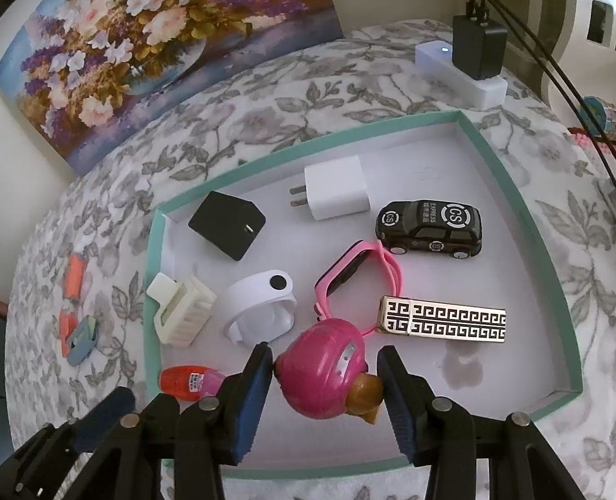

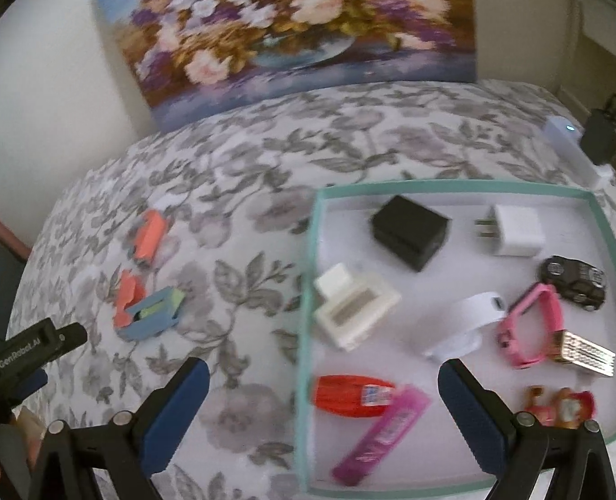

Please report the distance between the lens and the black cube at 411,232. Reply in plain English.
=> The depth of the black cube at 411,232 is 190 millimetres.
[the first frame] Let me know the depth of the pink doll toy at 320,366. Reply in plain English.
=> The distance from the camera to the pink doll toy at 320,366 is 90 millimetres.
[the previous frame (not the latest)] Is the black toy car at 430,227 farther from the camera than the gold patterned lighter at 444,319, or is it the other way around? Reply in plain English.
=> Comparing the gold patterned lighter at 444,319 and the black toy car at 430,227, the more distant object is the black toy car.
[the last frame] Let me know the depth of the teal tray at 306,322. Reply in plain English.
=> The distance from the camera to the teal tray at 306,322 comes out to 178 millimetres.
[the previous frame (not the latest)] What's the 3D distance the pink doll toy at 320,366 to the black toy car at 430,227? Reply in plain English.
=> The segment joining the pink doll toy at 320,366 and the black toy car at 430,227 has a length of 111 millimetres.
